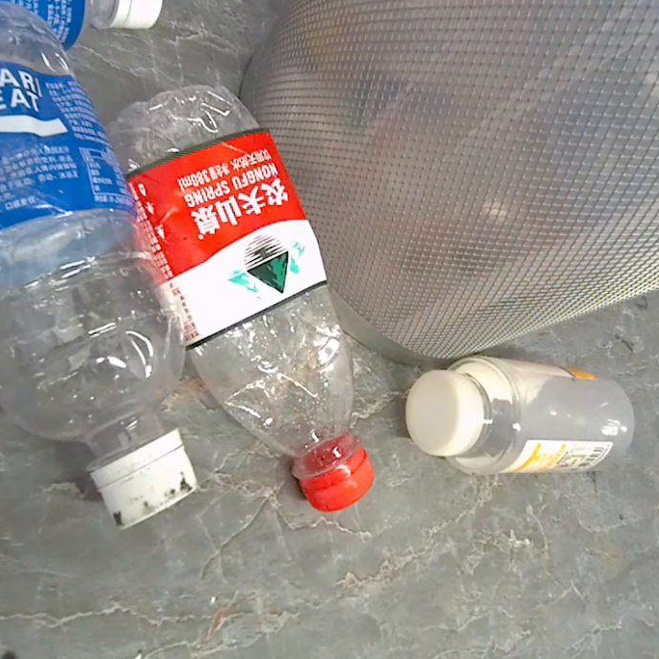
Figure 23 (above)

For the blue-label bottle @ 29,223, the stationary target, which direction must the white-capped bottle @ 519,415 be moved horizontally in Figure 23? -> left
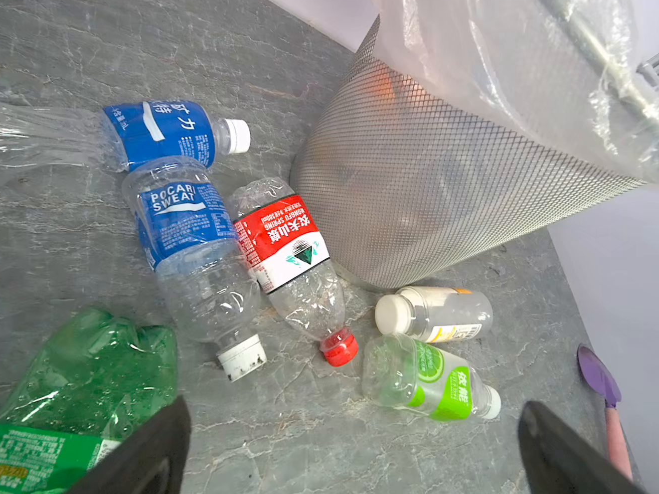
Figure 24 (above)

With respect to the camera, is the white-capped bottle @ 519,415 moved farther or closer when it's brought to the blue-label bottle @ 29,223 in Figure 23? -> closer
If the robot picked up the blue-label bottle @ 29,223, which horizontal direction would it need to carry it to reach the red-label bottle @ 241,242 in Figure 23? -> right
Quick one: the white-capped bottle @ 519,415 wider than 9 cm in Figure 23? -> no
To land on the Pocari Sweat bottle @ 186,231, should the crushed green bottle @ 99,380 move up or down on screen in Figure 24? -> up
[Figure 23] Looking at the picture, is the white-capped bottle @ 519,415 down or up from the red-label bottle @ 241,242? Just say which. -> down
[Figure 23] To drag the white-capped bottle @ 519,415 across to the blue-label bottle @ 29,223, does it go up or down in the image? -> up
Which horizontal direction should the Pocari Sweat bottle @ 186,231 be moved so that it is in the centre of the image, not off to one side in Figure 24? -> right
